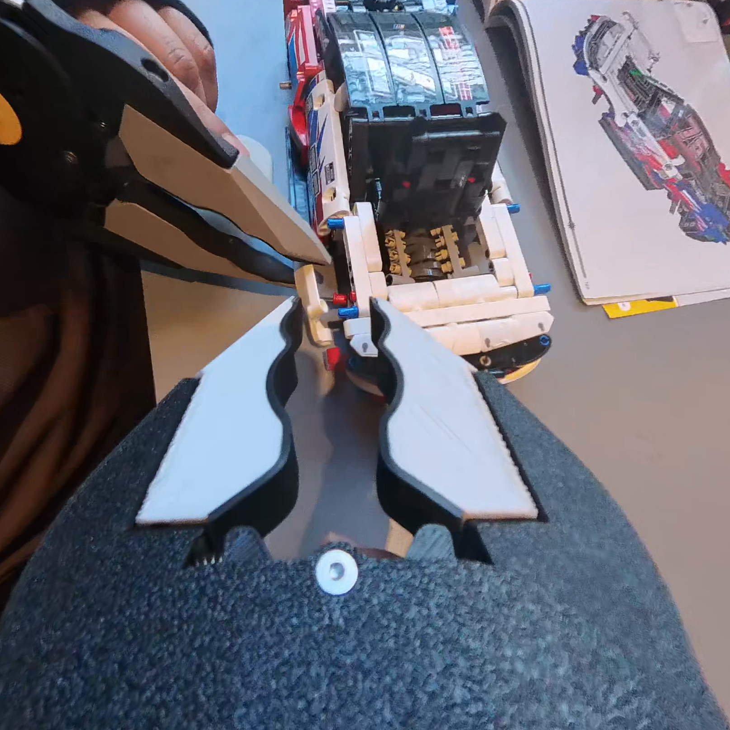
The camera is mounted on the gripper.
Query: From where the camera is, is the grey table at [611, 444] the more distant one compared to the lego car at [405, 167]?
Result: Yes
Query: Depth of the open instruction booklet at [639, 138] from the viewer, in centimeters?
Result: About 27.6cm
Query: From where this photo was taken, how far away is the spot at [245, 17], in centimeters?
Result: About 25.7cm
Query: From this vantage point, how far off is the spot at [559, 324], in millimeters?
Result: About 240mm
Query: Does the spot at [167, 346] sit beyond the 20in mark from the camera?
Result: No
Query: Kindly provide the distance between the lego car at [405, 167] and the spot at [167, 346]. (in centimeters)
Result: About 15.7cm
